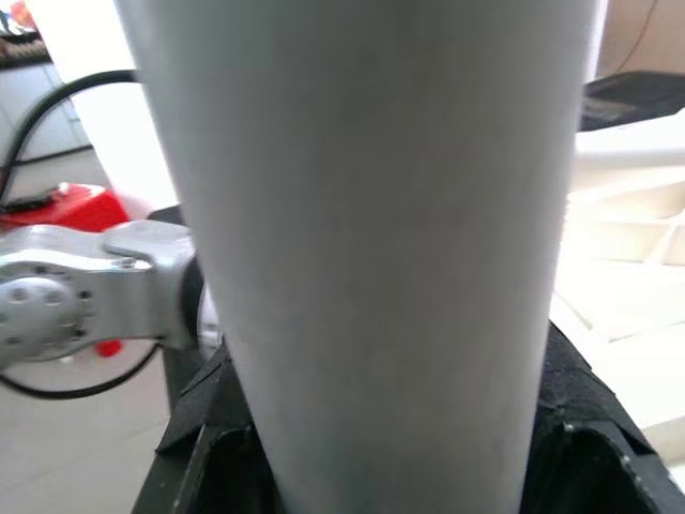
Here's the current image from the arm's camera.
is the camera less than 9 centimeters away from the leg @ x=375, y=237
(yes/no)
yes

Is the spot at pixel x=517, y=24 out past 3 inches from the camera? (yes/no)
no

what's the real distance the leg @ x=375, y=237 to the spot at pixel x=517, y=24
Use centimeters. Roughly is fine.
Roughly 2 centimeters in a straight line.

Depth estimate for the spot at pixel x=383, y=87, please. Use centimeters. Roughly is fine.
Around 4 centimeters.

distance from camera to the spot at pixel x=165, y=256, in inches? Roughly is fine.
It's 8 inches away.

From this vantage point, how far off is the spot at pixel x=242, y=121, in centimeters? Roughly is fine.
4 centimeters.

